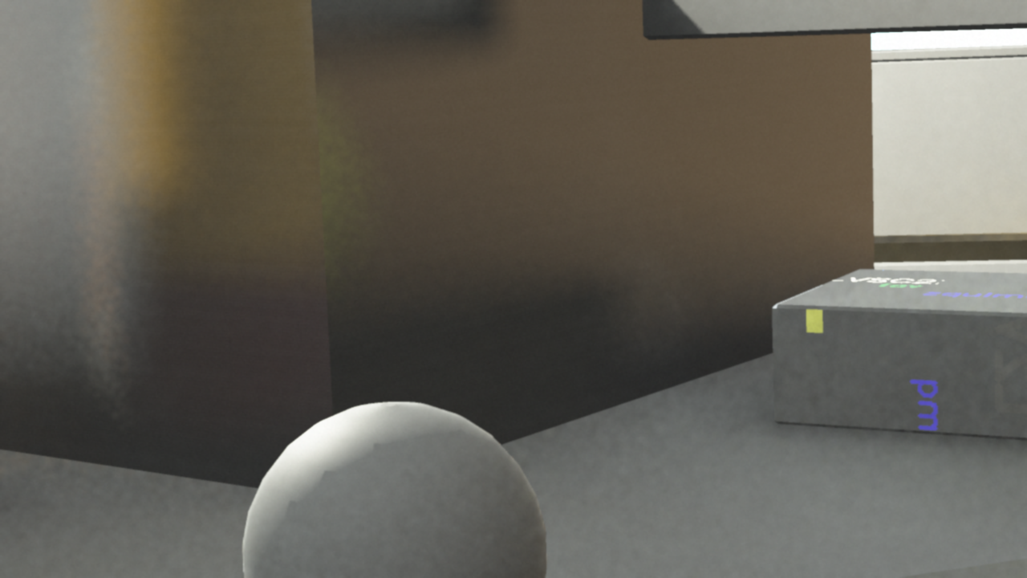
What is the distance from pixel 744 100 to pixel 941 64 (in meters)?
0.938

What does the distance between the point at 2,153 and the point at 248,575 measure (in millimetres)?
207

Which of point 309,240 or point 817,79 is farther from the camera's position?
point 817,79

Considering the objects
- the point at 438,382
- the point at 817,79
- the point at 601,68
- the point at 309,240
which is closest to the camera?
the point at 309,240

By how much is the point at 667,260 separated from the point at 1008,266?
0.889 meters

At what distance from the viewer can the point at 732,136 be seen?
0.509m

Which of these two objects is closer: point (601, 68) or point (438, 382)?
point (438, 382)

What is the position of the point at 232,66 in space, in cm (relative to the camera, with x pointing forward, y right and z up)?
(38.3, -5.8, 4.6)

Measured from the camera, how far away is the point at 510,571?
24.7cm

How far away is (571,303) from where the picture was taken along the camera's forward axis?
44.8 cm

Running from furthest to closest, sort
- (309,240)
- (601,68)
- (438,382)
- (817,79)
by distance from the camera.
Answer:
(817,79) > (601,68) > (438,382) > (309,240)

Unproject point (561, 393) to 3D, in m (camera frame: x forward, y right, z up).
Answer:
(0.447, 0.012, -0.025)

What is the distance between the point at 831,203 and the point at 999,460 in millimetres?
178

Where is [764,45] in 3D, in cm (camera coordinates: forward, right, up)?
(52.1, 7.1, 6.9)

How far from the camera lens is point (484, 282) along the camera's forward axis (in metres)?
0.419

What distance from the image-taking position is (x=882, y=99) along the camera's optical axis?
1417mm

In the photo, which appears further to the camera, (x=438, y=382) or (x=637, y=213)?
(x=637, y=213)

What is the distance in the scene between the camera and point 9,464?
42.7 cm

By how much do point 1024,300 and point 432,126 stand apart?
0.467 ft

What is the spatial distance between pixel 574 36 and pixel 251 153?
98 millimetres

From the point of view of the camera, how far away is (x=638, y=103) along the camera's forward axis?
469 mm

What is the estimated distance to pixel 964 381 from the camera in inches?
16.35

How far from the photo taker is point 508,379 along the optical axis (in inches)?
16.87
